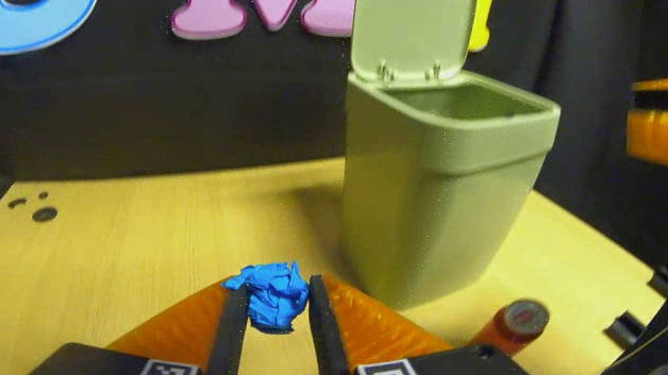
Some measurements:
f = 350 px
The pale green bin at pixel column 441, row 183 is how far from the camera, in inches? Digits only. 10.9
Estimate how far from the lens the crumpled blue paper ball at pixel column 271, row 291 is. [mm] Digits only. 138
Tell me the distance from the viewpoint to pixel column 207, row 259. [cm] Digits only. 46.5
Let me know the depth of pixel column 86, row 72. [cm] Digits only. 39.2
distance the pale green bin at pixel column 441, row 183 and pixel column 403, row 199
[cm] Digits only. 4.7
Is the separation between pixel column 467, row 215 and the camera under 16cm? no
